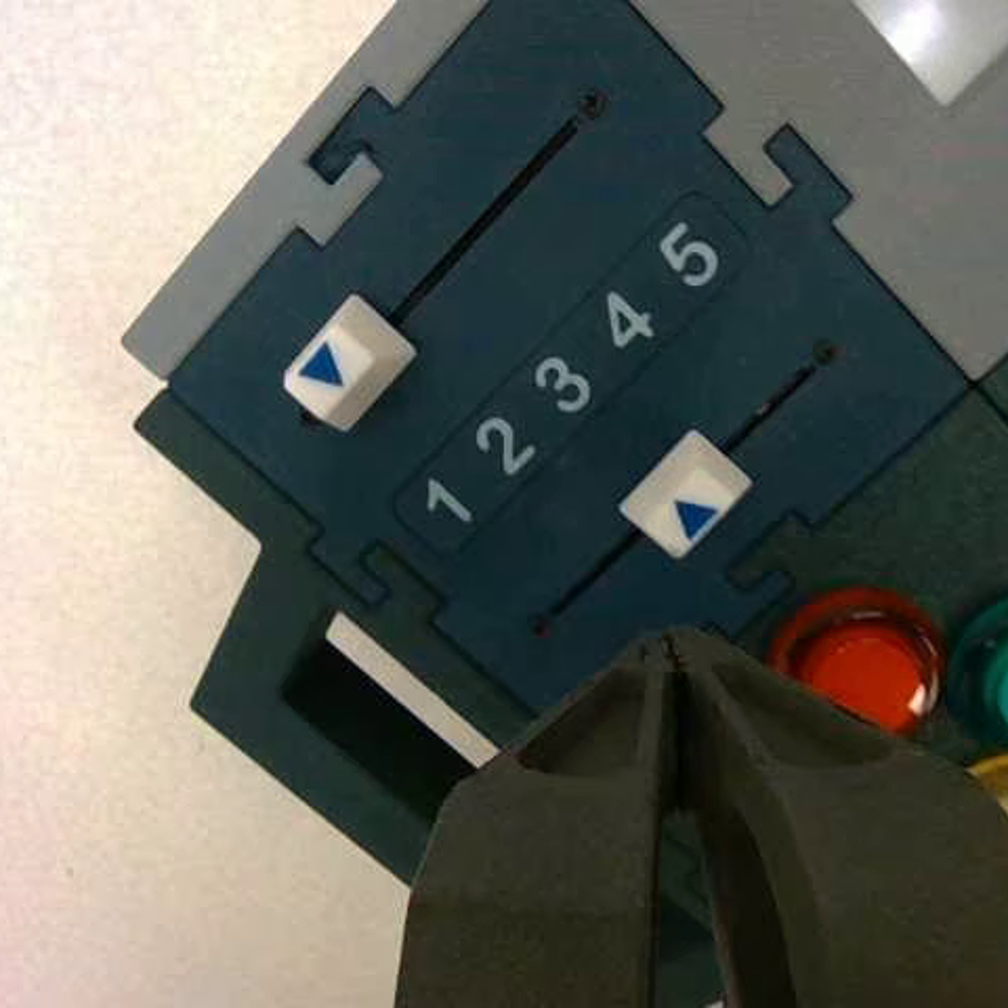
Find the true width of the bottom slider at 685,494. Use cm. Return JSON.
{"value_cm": 1.9}
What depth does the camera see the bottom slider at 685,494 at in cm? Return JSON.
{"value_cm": 14.6}
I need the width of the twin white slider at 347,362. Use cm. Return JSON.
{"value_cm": 1.9}
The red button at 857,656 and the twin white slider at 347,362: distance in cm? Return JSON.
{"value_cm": 10.0}
